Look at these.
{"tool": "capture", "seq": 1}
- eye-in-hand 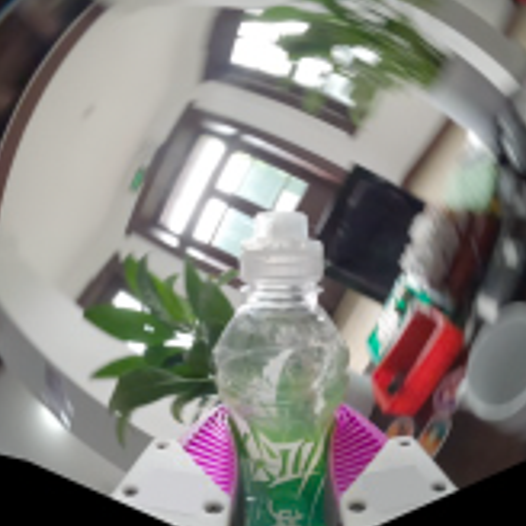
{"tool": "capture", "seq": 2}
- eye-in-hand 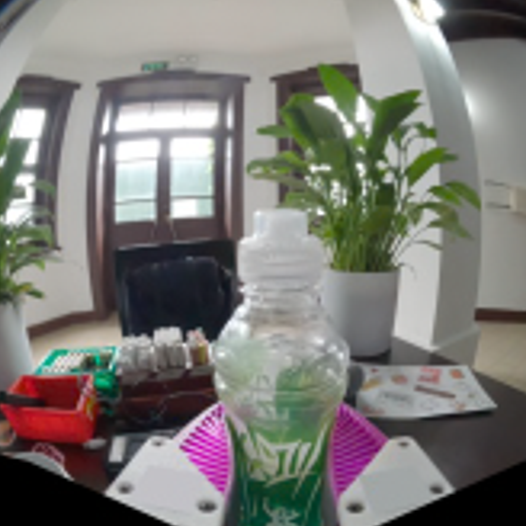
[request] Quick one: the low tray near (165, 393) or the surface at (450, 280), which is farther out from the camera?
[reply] The surface at (450, 280).
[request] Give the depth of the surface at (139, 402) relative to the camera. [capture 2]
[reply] About 29 cm.
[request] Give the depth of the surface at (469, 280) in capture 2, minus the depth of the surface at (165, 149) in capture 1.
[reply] -210 cm.
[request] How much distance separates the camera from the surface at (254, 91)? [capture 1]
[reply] About 292 cm.
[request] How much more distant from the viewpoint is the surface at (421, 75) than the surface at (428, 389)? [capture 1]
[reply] About 13 cm.
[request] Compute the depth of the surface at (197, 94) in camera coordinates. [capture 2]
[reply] About 313 cm.
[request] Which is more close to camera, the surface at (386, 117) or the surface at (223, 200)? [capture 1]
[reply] The surface at (386, 117).
